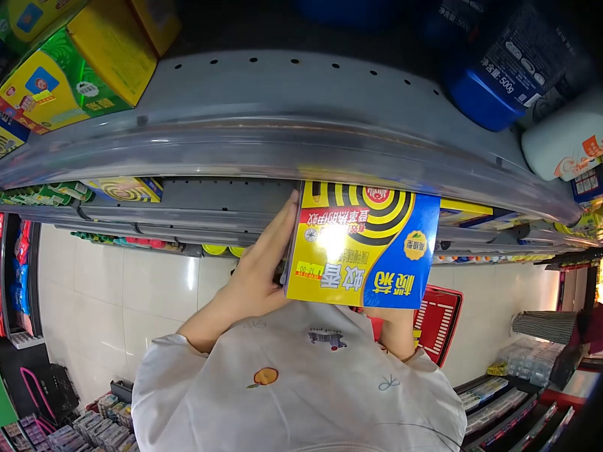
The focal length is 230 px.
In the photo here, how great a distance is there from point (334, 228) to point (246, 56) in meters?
0.140

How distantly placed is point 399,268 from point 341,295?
5.8 centimetres

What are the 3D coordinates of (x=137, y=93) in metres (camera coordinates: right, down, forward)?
(-0.094, -0.080, 0.094)

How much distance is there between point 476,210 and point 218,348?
405 mm

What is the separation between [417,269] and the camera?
0.631ft

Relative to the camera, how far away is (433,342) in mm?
730

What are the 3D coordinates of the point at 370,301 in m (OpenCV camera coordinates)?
(0.061, 0.065, 0.188)

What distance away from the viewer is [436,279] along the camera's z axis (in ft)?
4.537

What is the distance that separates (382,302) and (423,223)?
7.9 cm

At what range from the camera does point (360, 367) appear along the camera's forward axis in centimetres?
23.6

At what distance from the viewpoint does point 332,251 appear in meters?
0.183

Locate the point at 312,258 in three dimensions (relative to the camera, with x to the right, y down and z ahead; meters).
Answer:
(0.008, 0.026, 0.181)

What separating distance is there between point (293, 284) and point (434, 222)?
0.462 ft

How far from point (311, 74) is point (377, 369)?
0.999ft

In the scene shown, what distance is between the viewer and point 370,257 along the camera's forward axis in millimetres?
188

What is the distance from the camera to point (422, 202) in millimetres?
190

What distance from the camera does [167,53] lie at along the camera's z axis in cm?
10.7

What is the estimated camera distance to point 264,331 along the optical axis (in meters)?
0.284
